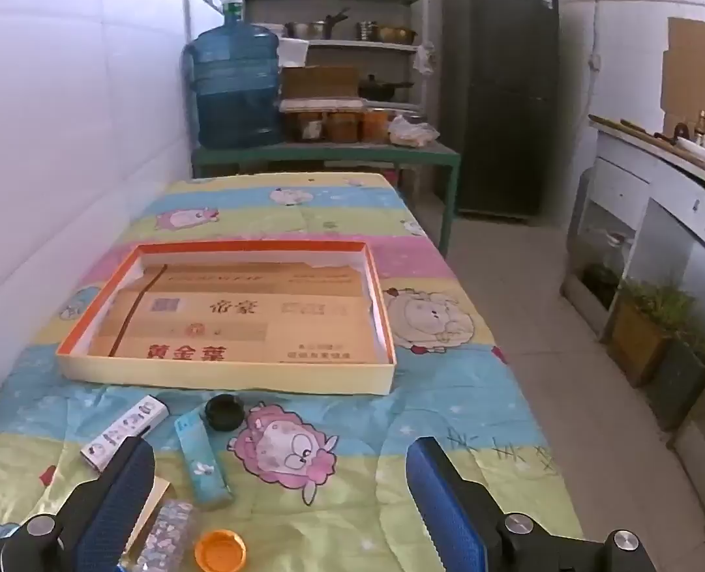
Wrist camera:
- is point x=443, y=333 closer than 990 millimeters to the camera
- Yes
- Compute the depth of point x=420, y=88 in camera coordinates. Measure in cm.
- 205.1 centimeters
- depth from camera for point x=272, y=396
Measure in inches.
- 12.2 inches
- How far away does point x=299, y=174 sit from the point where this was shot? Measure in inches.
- 35.0 inches
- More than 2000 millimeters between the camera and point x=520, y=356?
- No
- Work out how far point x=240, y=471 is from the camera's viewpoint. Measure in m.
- 0.247 meters
